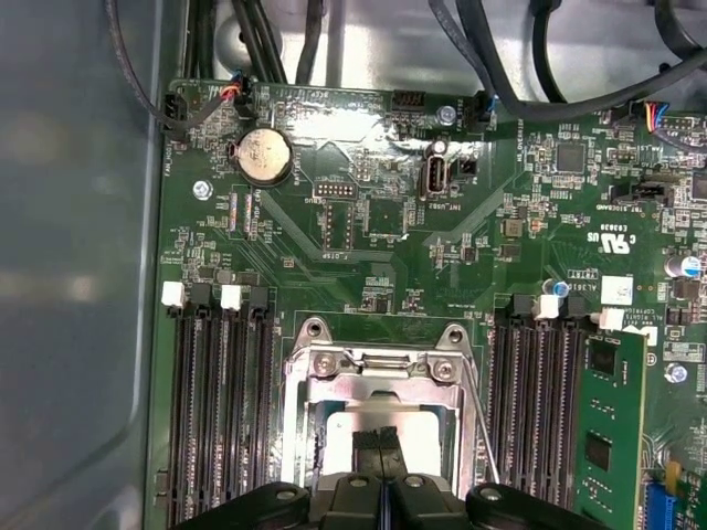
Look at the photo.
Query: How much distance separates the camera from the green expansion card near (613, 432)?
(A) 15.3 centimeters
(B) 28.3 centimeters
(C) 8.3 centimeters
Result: (A) 15.3 centimeters
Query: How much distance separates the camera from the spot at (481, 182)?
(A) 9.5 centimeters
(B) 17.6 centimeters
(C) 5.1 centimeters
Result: (B) 17.6 centimeters
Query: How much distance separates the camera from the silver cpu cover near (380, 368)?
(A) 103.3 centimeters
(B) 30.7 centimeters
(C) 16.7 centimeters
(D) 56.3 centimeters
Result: (C) 16.7 centimeters
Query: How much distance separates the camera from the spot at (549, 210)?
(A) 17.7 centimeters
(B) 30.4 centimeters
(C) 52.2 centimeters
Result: (A) 17.7 centimeters
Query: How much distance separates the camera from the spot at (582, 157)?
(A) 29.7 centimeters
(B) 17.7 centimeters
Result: (B) 17.7 centimeters
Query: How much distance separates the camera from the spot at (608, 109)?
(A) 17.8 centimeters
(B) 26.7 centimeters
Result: (A) 17.8 centimeters
